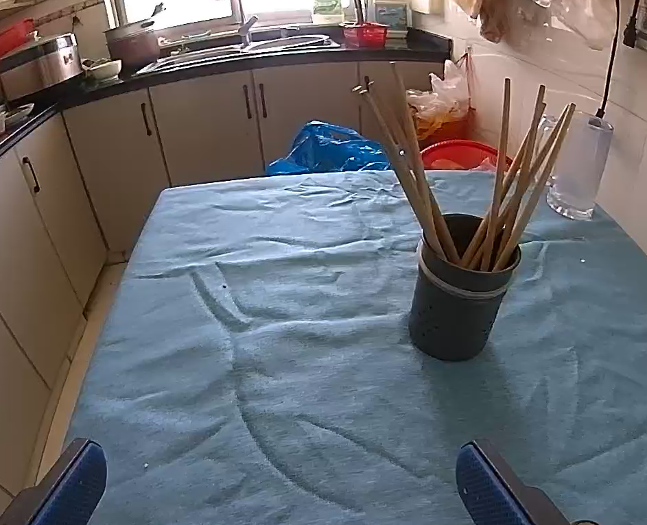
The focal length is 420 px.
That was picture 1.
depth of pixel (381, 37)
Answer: approx. 140.6 centimeters
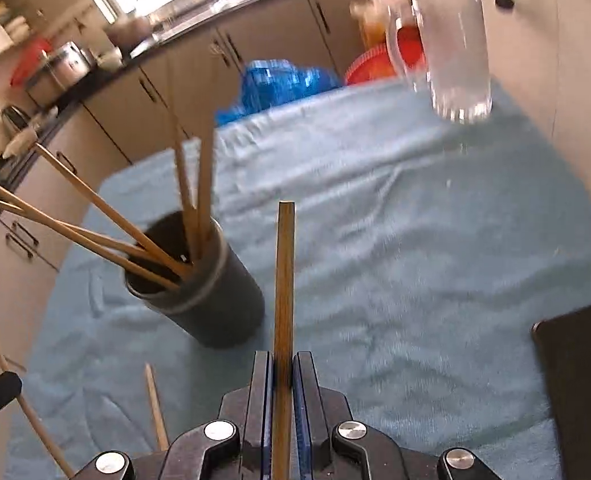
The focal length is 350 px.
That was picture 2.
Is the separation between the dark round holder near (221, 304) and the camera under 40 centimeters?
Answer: yes
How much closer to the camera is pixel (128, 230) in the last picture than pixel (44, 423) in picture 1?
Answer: 75.6 centimeters
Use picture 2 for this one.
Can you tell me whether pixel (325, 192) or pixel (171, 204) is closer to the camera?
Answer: pixel (325, 192)
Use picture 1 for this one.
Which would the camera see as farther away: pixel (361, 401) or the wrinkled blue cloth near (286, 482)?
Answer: pixel (361, 401)
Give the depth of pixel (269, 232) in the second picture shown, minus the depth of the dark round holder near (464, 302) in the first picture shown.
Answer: 6.0 centimeters
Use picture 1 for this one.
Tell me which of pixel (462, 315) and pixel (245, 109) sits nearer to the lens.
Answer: pixel (462, 315)
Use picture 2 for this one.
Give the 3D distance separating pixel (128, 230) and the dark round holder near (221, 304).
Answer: approx. 9.3 centimeters
